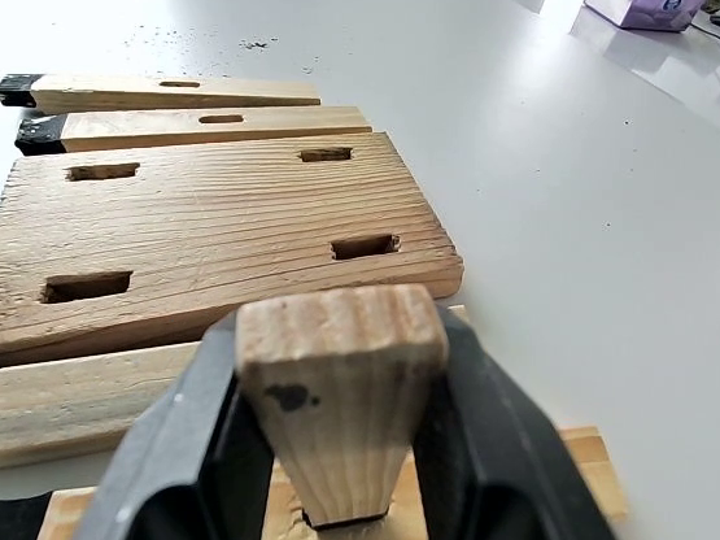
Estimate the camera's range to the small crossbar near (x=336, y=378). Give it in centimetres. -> Roughly 6.3 centimeters.
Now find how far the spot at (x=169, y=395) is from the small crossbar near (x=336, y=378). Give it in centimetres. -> Somewhere around 2.7 centimeters.
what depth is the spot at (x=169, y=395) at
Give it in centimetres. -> It's about 6.2 centimeters away.
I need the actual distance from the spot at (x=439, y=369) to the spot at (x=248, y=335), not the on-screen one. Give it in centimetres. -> Roughly 3.1 centimeters in a straight line.
